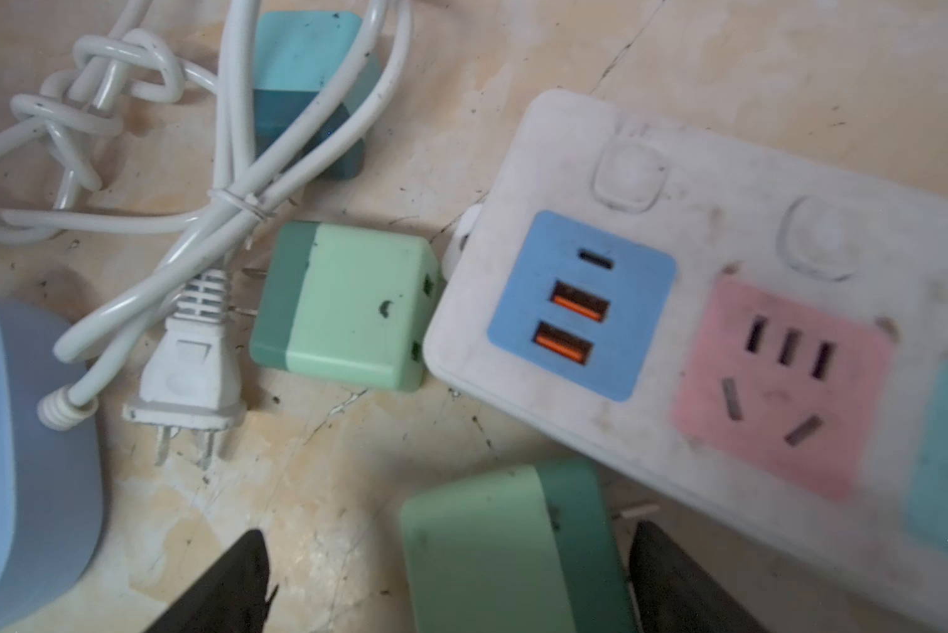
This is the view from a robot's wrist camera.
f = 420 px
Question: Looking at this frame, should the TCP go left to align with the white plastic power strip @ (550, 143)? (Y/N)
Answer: N.

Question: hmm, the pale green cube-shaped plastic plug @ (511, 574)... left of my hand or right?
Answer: Right.

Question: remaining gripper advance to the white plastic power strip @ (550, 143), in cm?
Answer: 5.2 cm.

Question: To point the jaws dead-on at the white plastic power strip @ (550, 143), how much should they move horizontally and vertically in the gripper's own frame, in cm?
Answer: Right 2.9 cm, up 7.6 cm.

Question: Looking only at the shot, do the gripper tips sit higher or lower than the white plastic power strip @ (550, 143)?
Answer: Lower.

